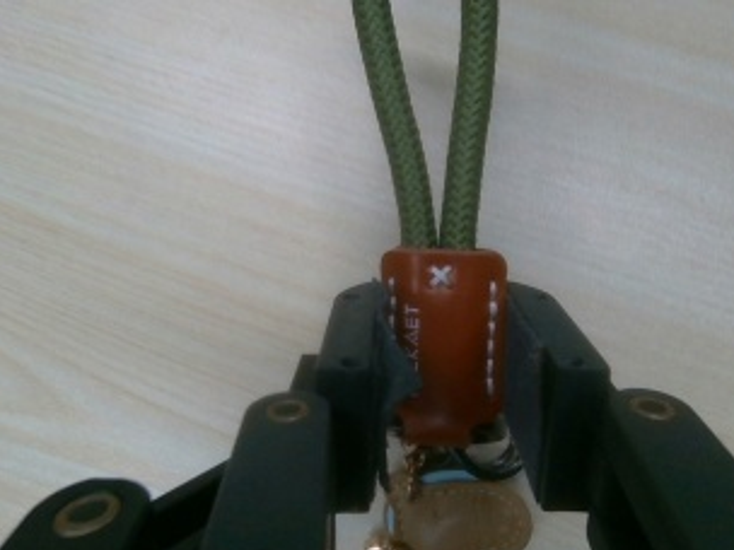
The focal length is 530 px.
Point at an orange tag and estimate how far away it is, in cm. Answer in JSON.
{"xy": [445, 283], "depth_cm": 8.2}
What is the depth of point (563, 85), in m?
0.135
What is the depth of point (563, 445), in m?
0.070
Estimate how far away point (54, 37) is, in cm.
14.8
